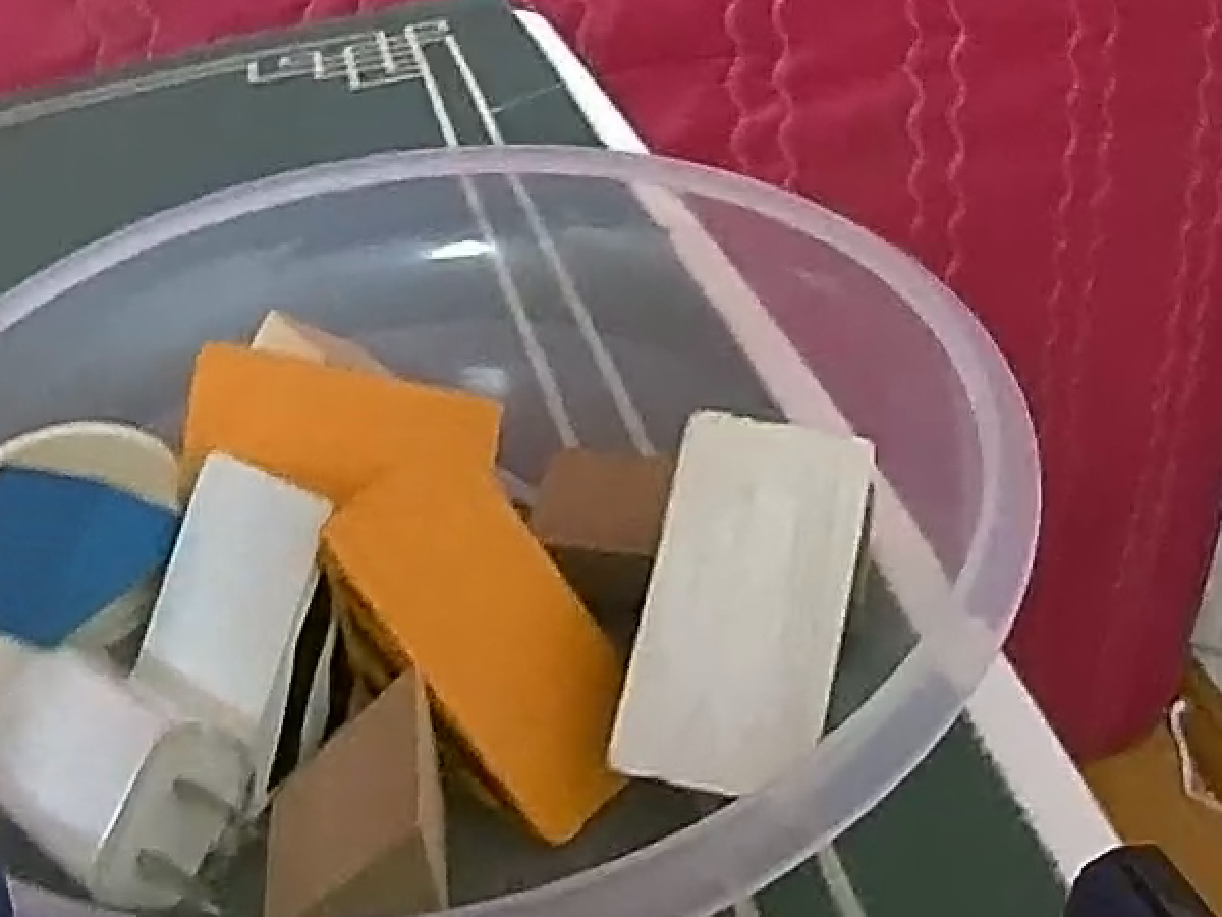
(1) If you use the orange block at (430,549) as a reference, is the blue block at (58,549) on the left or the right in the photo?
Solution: left
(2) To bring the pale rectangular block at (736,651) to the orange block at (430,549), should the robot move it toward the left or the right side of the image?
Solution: left
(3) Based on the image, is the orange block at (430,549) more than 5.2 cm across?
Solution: no
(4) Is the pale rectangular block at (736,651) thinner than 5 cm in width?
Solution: yes
